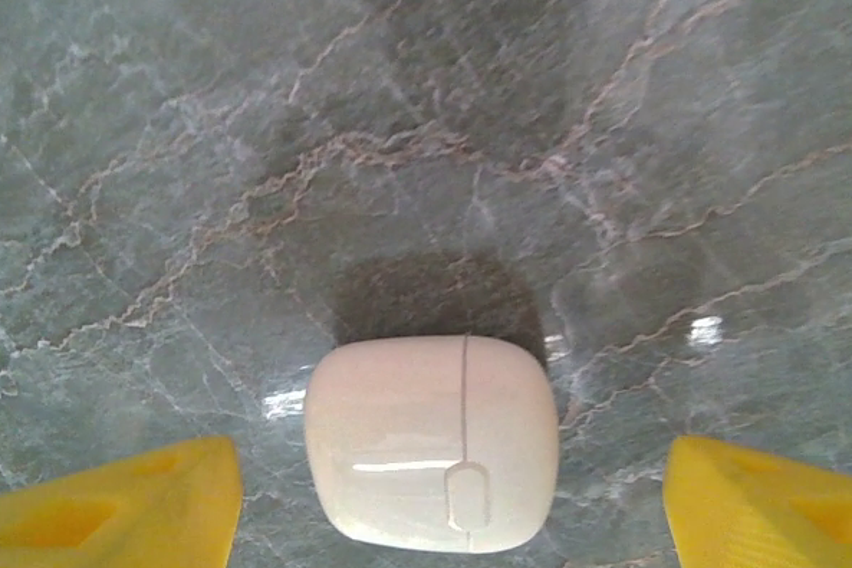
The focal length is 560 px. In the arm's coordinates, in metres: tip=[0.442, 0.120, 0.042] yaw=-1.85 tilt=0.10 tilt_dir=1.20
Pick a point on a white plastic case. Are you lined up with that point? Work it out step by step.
White plastic case: at (433, 440)
Where the gripper would land: (452, 459)
Gap right in the image ≈ -0.003 m
Gap up in the image ≈ 0.004 m
Image right, in the arm's axes = (cos(yaw), sin(yaw)) = (cos(-1.85), sin(-1.85)) = (-0.276, -0.961)
Image up, in the arm's axes = (-sin(yaw), cos(yaw)) = (0.961, -0.276)
Move = gap right · image right + gap up · image up = -0.003 · (-0.276, -0.961) + 0.004 · (0.961, -0.276) = (0.005, 0.002) m
Goal = tip + move = (0.442, 0.120) + (0.005, 0.002) = (0.447, 0.122) m
Length of the move = √(0.005² + 0.002²) = 0.005 m
Lined up (within 0.02 m)? 0.005 < 0.02, so yes
